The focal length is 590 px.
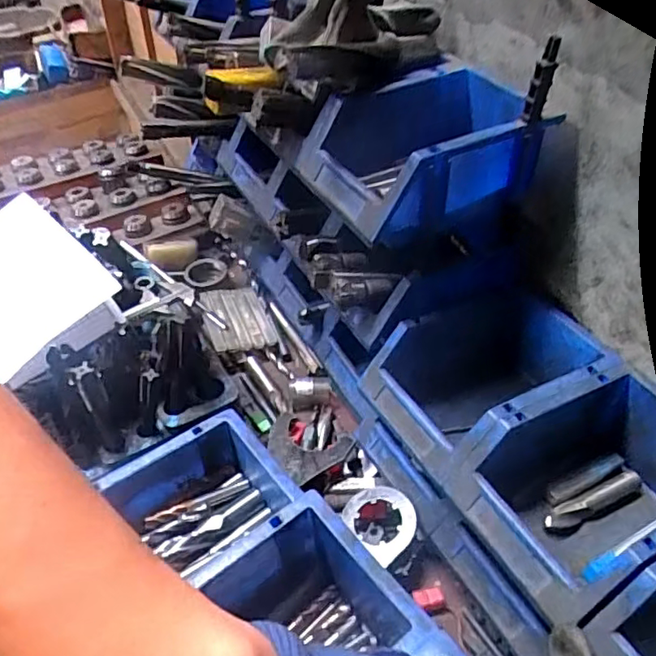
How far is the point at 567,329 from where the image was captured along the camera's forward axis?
1.450 feet

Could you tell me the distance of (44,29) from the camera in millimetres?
1671

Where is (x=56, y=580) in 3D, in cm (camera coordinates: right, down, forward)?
(-8.2, 7.6, 17.7)

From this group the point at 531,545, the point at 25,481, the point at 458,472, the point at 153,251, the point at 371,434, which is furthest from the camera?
the point at 153,251

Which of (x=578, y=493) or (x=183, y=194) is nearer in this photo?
(x=578, y=493)

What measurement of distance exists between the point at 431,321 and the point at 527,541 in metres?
0.17

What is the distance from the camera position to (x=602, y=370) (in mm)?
401

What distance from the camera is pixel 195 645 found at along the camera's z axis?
0.19 metres

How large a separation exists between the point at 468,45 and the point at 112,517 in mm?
424

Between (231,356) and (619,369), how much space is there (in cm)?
34.3

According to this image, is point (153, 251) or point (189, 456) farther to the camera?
point (153, 251)

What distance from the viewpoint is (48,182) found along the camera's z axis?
0.74 m

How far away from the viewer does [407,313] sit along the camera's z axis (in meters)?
0.43

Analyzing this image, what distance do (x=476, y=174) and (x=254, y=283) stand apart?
321 millimetres

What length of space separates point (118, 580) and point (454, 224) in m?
0.32

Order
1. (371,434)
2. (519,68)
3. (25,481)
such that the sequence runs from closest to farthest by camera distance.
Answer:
(25,481), (519,68), (371,434)

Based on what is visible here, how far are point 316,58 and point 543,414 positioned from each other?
0.27 metres

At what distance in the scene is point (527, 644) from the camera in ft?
1.20

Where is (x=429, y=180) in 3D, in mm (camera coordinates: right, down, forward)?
(64, -93, 371)

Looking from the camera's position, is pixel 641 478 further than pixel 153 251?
No

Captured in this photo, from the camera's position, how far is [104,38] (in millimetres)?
1449

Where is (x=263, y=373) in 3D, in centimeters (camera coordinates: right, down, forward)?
(-6.2, 4.4, 56.7)

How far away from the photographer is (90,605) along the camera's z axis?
180 millimetres
